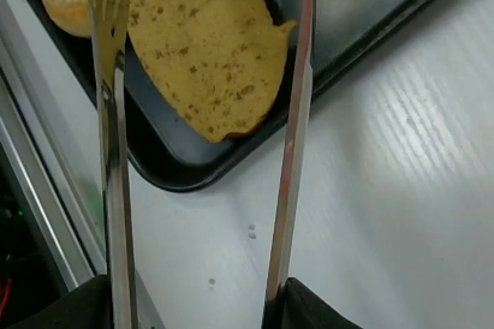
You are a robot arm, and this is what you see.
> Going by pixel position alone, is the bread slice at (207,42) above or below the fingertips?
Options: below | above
above
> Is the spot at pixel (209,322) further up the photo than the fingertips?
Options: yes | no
no
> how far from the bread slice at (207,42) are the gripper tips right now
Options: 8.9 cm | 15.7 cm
15.7 cm
